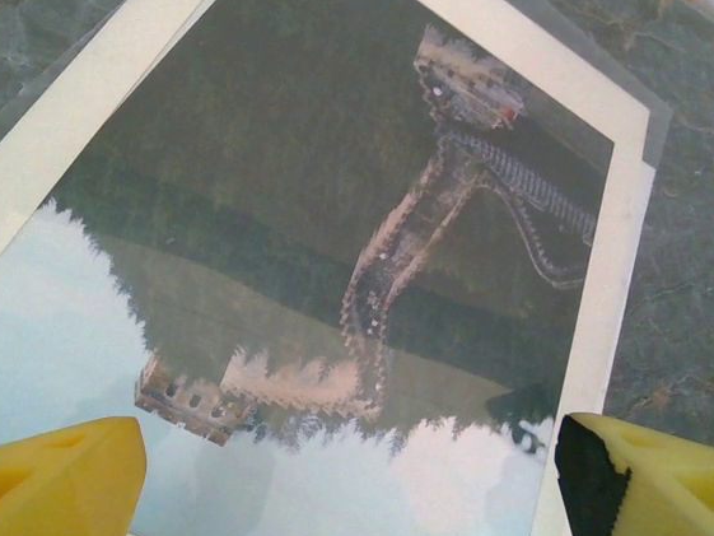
1. Compare the depth of the surface at (195, 241) and the surface at (456, 304); which is closer to the camera?
the surface at (195, 241)
2. How far is the surface at (111, 71) to the surface at (28, 234)?
3.2 inches
3. Does the gap between the lens and the surface at (237, 120) exceed 5 inches? Reply YES or NO.
YES
4. What distance is there between the surface at (407, 372) and the surface at (609, 422)?
5.8 inches
5. What's the depth of the surface at (111, 71) in this frame?
8.4 inches
6. please estimate depth for the surface at (609, 422)
3.4 inches
7. Looking at this photo, would you say the surface at (407, 372) is nearer to the camera than the surface at (28, 234)? Reply YES or NO.
NO
